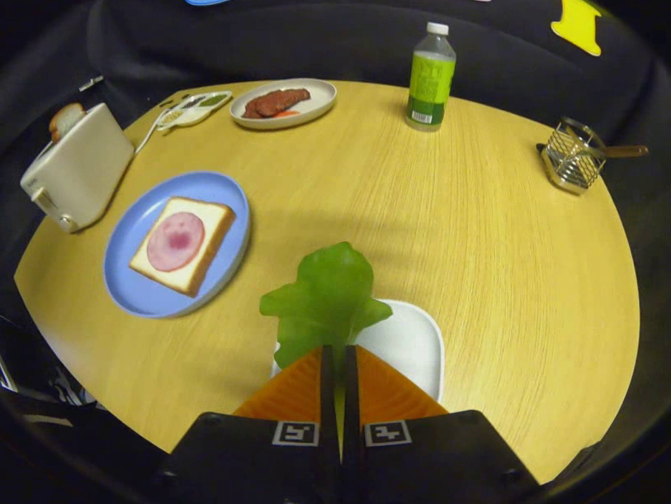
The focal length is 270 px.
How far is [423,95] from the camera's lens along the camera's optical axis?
317 mm

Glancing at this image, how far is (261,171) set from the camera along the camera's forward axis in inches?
13.62

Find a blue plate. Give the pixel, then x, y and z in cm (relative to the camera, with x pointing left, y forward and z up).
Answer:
[133, 249], at (26.0, 27.7, 0.2)

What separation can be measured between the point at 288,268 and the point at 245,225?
0.216 feet

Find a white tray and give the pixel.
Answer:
(418, 343)

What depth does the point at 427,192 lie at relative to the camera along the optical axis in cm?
30.5

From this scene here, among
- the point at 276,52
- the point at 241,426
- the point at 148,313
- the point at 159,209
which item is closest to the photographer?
the point at 241,426

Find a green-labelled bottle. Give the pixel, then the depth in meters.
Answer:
(432, 79), 0.287 meters

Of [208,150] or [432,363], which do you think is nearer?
[432,363]

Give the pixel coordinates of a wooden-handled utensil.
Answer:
[623,151]

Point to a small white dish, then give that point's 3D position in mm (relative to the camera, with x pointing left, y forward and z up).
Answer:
(194, 110), at (321, 467, 361)

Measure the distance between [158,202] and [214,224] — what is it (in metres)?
0.128

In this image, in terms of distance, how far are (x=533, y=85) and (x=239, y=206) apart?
691mm

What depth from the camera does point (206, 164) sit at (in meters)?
0.369

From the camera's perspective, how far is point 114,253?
260 millimetres

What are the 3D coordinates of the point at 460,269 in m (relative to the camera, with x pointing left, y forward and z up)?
(-0.125, 0.251, -0.021)

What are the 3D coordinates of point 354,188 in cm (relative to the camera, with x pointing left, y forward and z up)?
(-2.2, 31.6, 8.7)

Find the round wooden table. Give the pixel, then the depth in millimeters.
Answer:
(467, 251), 261 millimeters

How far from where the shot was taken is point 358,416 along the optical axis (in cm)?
8.3

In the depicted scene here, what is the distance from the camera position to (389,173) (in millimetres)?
327

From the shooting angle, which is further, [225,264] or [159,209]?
[159,209]

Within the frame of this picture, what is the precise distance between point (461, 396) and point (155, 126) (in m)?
0.792

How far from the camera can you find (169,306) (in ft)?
0.787
